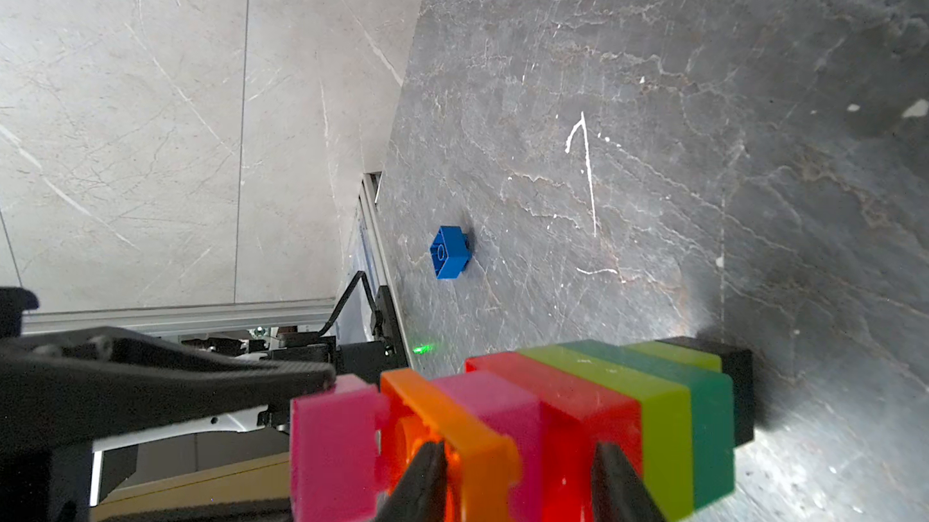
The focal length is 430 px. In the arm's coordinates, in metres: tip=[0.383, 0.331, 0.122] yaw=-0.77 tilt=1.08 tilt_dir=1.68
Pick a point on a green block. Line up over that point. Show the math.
Green block: at (659, 416)
Going straight down, the gripper lands at: (530, 461)
Error right in the image ≈ -0.001 m
Error up in the image ≈ 0.002 m
Image right, in the arm's axes = (cos(yaw), sin(yaw)) = (cos(-0.77), sin(-0.77)) = (0.718, -0.696)
Image up, in the arm's axes = (-sin(yaw), cos(yaw)) = (0.696, 0.718)
Move = error right * image right + error up * image up = -0.001 * (0.718, -0.696) + 0.002 * (0.696, 0.718) = (0.001, 0.002) m
New position = tip + move = (0.383, 0.331) + (0.001, 0.002) = (0.384, 0.333) m
Length of the move = sqrt(0.001^2 + 0.002^2) = 0.002 m
Lined up to begin with (within 0.02 m)? 0.002 < 0.02, so yes
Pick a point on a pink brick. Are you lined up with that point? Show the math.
Pink brick: at (332, 462)
Going straight down, the gripper lands at: (530, 461)
Error right in the image ≈ -0.053 m
Error up in the image ≈ -0.010 m
Image right, in the arm's axes = (cos(yaw), sin(yaw)) = (cos(-0.77), sin(-0.77)) = (0.718, -0.696)
Image up, in the arm's axes = (-sin(yaw), cos(yaw)) = (0.696, 0.718)
Move = error right * image right + error up * image up = -0.053 * (0.718, -0.696) + (-0.010) * (0.696, 0.718) = (-0.045, 0.030) m
New position = tip + move = (0.383, 0.331) + (-0.045, 0.030) = (0.338, 0.361) m
Length of the move = sqrt((-0.045)^2 + 0.030^2) = 0.054 m
Lined up (within 0.02 m)? 0.054 >= 0.02, so no
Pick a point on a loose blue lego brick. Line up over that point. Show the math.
Loose blue lego brick: at (449, 253)
Going straight down, the gripper lands at: (530, 461)
Error right in the image ≈ -0.254 m
Error up in the image ≈ 0.057 m
Image right, in the arm's axes = (cos(yaw), sin(yaw)) = (cos(-0.77), sin(-0.77)) = (0.718, -0.696)
Image up, in the arm's axes = (-sin(yaw), cos(yaw)) = (0.696, 0.718)
Move = error right * image right + error up * image up = -0.254 * (0.718, -0.696) + 0.057 * (0.696, 0.718) = (-0.143, 0.218) m
New position = tip + move = (0.383, 0.331) + (-0.143, 0.218) = (0.240, 0.549) m
Length of the move = sqrt((-0.143)^2 + 0.218^2) = 0.261 m
Lined up to begin with (within 0.02 m)? 0.261 >= 0.02, so no
